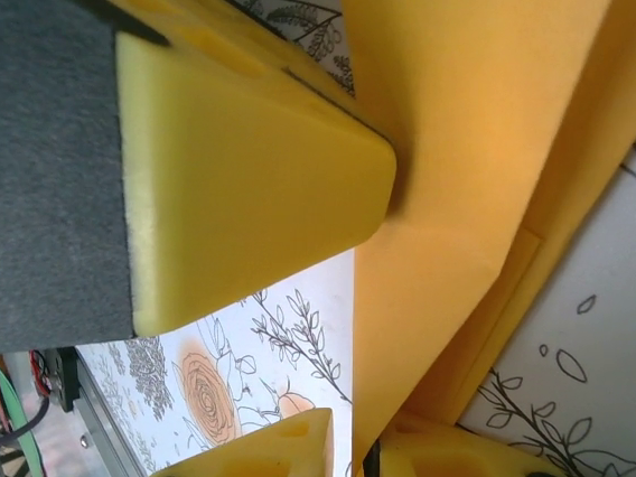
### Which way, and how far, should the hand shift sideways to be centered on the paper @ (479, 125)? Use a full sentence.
Compared with the fingertips, the paper @ (479, 125) sits off to the side by 17 mm to the right.

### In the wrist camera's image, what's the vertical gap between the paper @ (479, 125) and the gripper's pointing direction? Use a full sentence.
In the gripper frame, the vertical correction needed to align with the paper @ (479, 125) is 63 mm up.

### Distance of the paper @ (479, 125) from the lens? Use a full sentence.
The distance between the lens and the paper @ (479, 125) is 60 mm.

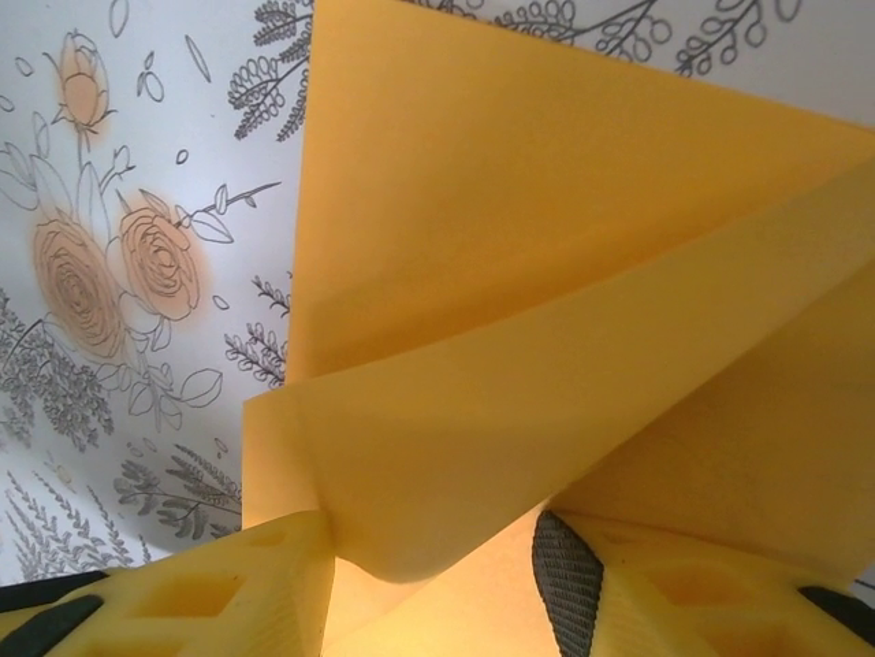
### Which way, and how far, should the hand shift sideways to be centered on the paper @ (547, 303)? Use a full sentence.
Compared with the fingertips, the paper @ (547, 303) sits off to the side by 13 mm to the right.

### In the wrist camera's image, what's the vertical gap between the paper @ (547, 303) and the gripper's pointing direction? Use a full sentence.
In the gripper frame, the vertical correction needed to align with the paper @ (547, 303) is 44 mm up.

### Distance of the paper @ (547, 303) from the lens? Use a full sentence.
The distance between the lens and the paper @ (547, 303) is 72 mm.

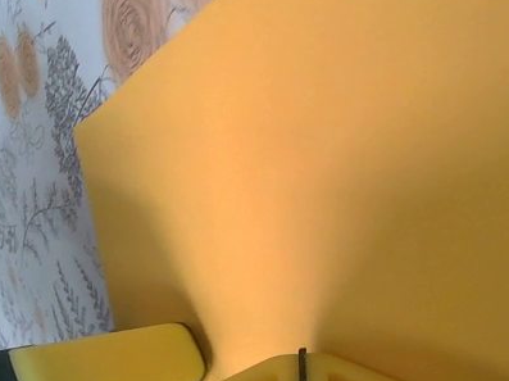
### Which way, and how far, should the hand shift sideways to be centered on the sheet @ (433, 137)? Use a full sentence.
Compared with the fingertips, the sheet @ (433, 137) sits off to the side by 17 mm to the right.

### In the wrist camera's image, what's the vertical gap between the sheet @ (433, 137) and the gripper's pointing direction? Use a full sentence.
In the gripper frame, the vertical correction needed to align with the sheet @ (433, 137) is 49 mm up.

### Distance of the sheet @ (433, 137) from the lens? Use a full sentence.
The distance between the lens and the sheet @ (433, 137) is 68 mm.

